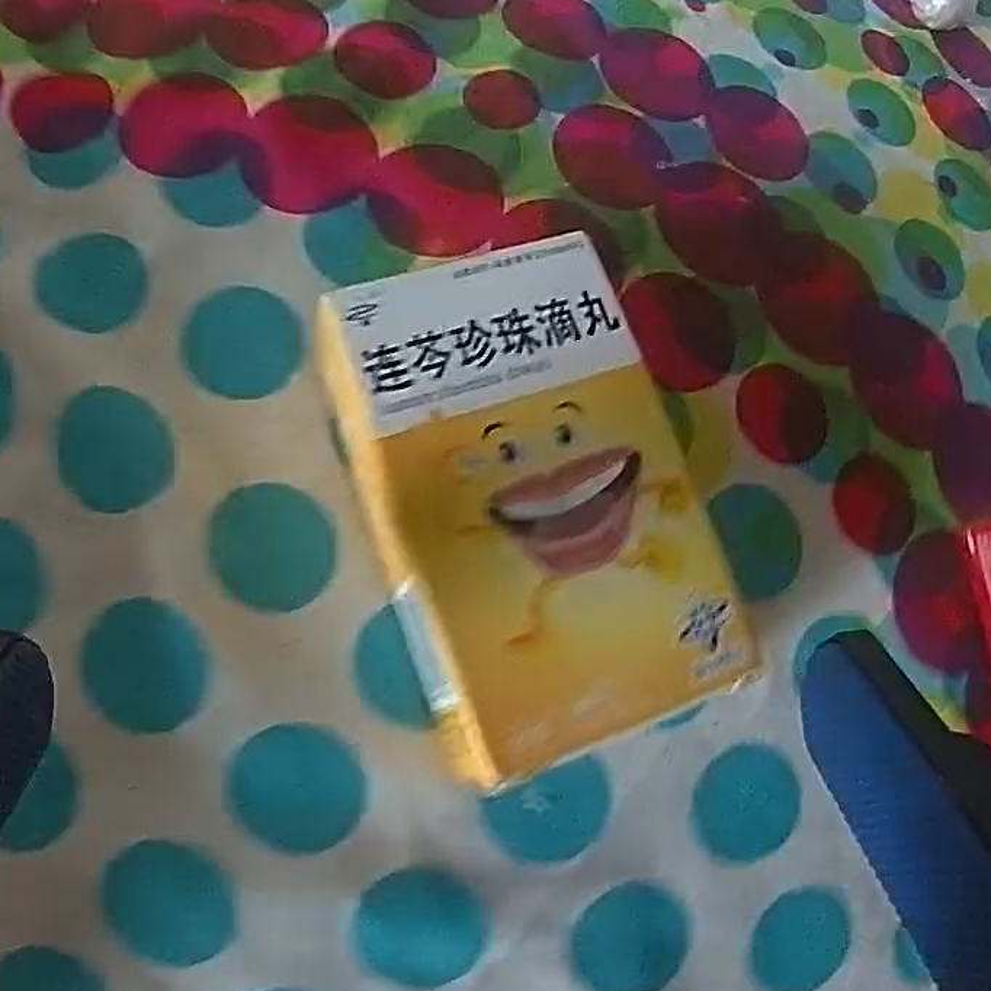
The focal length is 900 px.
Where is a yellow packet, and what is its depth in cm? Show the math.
Position in the image: (547, 547)
Edges: (440, 268), (615, 735)
Span in the image = sqrt((615 - 440)^2 + (735 - 268)^2) = 499 px
True span: about 8.1 cm
Distance from the camera = focal length * true span / span in the image = 900 * 8.1 / 499 = 14.6 cm
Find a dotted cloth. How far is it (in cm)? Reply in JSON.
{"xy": [6, 127], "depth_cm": 18.3}
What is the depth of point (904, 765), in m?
0.079
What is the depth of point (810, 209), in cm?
20.8
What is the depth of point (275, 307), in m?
0.178
